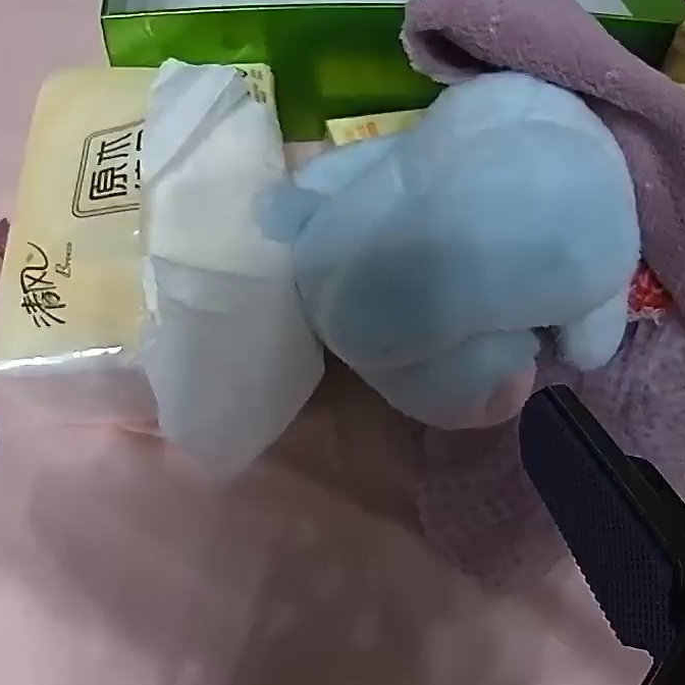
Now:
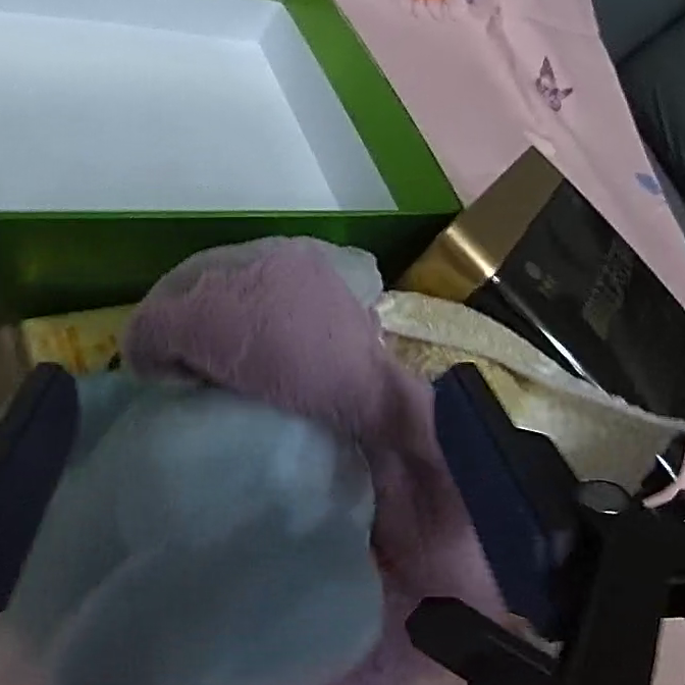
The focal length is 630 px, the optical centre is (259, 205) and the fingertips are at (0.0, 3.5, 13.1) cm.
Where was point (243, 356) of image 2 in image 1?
[499, 21]
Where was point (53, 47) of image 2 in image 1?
out of view
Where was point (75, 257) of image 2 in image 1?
[368, 78]
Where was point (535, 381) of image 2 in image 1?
out of view
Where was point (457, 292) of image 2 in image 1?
out of view
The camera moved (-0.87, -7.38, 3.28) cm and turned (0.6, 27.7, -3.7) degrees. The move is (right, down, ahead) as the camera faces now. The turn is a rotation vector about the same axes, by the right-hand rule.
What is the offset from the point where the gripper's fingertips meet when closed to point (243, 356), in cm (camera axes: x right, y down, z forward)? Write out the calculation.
In image 1: (499, 21)
Lens distortion: large, but it mostly cancels out here
Corrected for the turn = (499, 21) rotated by (-0.6, -27.7, 3.7) degrees = (194, 45)
Parallax in y = 45 - 356 = -311 px
Pixels from centre = 45 - 205 = -160 px
Depth = (focal length × move down - pixels from centre × move ahead) / parallax = (630 × (-7.38) - (-160) × 3.28) / (-311) = (-4649.4 - (-524.8)) / (-311) = -4124.6 / (-311) = 13.3 cm
Right of the camera = (x - centre x) × depth / focal length = (243 - 259) × 13.3 / 630 = -0.3 cm
Down from the camera = (y - centre y) × depth / focal length = (356 - 205) × 13.3 / 630 = 3.2 cm
Offset = (right, down, depth) - fingertips = (-0.3, 3.2, 13.3) - (0.0, 3.5, 13.1) = (-0.3, -0.3, 0.2) cm
If I closed now, would that point be between the fingertips? yes
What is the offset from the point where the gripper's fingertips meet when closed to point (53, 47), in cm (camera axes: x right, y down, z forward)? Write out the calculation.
In image 1: out of view, so can't triangulate
Depth ≈ 32.9 cm
Right of the camera ≈ -11.4 cm
Down from the camera ≈ -8.8 cm
Offset = (right, down, depth) - fingertips = (-11.4, -8.8, 32.9) - (0.0, 3.5, 13.1) = (-11.4, -12.3, 19.8) cm
If I closed now, would that point be between the fingertips? no
